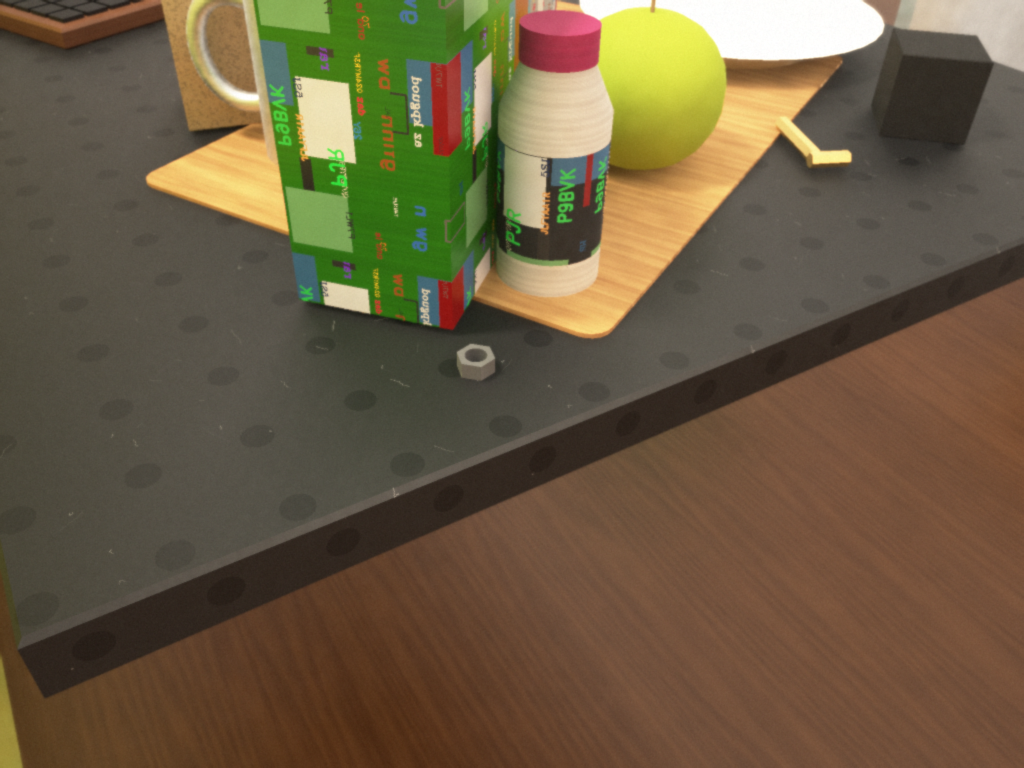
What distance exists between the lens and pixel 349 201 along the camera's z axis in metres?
0.326

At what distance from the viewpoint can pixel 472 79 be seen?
0.311 metres

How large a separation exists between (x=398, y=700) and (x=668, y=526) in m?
0.471

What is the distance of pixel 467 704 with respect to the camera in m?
1.084

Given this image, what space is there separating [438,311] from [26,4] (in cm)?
46.8

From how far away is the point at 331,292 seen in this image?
1.166 ft

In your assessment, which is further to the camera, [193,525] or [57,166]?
[57,166]

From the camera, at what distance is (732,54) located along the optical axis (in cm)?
59.7

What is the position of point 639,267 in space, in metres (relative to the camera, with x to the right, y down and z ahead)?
(0.056, -0.051, 0.390)

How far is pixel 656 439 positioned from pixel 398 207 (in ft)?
3.896

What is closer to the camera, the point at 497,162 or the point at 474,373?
the point at 474,373

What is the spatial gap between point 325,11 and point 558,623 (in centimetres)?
100.4

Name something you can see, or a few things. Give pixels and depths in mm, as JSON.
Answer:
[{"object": "nut", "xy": [475, 362], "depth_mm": 326}, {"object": "hex key", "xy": [809, 148], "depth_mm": 475}]

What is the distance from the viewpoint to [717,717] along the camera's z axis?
107.8 cm

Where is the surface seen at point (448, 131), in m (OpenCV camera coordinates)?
(-0.021, -0.085, 0.298)

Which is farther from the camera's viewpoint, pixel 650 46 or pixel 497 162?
pixel 650 46

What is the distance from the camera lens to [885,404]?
1.549 metres

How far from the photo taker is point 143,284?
374mm
